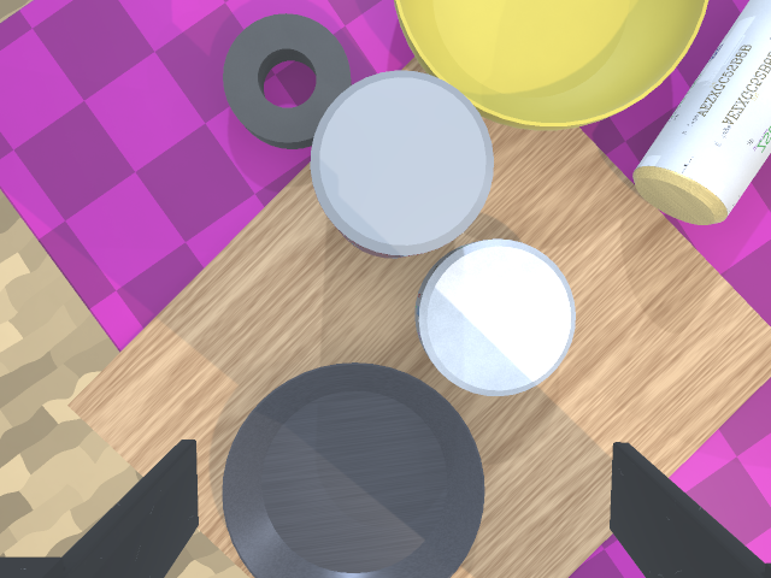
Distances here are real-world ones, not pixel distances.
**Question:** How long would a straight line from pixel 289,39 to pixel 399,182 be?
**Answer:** 141 mm

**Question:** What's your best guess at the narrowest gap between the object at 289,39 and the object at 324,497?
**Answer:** 124 mm

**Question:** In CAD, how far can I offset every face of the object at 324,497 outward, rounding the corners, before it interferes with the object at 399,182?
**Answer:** 59 mm

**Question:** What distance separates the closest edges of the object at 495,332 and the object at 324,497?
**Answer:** 10 mm

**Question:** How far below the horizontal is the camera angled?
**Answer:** 87°

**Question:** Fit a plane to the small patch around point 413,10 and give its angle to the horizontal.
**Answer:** 44°

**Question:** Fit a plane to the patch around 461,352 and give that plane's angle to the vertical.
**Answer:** 90°

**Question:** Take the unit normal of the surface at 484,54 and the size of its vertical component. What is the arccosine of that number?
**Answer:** 0°

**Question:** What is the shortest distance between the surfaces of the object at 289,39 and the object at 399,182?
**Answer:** 12 mm

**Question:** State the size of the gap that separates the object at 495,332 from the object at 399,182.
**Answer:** 10 mm

